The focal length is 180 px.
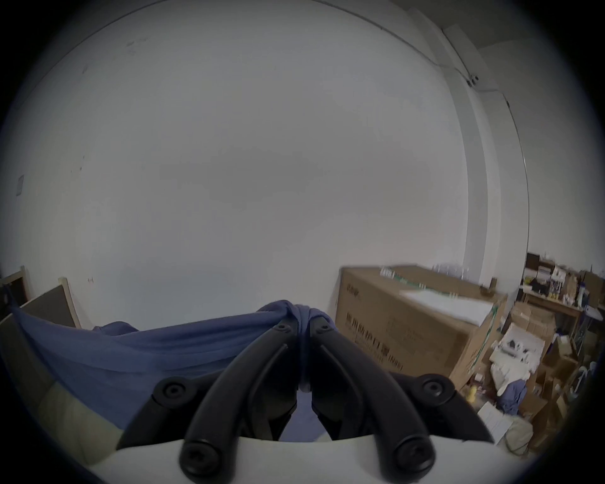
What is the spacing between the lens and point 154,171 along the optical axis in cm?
51.0

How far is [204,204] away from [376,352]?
32.39 inches

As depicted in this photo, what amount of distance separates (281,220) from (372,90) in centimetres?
91.1

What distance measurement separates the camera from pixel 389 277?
0.751 m

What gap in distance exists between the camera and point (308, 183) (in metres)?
0.708

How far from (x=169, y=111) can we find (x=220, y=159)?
0.358m

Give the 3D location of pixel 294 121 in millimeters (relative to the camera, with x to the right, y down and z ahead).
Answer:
(-34, -511, 649)

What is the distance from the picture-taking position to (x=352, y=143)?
0.739m

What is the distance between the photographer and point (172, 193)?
0.553 meters

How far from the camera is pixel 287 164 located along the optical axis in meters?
0.672

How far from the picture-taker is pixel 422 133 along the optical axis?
2.849 feet

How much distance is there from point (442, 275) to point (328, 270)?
63.3 centimetres

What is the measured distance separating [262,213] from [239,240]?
0.140m

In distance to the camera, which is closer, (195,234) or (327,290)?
(195,234)

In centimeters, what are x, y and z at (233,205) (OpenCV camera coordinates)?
(-26.1, -14.0, 63.5)

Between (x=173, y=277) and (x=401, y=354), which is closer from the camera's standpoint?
(x=401, y=354)

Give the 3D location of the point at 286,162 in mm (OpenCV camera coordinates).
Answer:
(-61, -319, 670)

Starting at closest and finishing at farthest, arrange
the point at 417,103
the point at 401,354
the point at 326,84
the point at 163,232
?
the point at 401,354 → the point at 163,232 → the point at 326,84 → the point at 417,103

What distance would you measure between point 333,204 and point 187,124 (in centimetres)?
70.6

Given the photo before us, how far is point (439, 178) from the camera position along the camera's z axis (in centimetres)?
97.0

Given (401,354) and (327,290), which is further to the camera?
(327,290)

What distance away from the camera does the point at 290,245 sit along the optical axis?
72.8 cm

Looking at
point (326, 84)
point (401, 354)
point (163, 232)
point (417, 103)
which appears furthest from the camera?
point (417, 103)
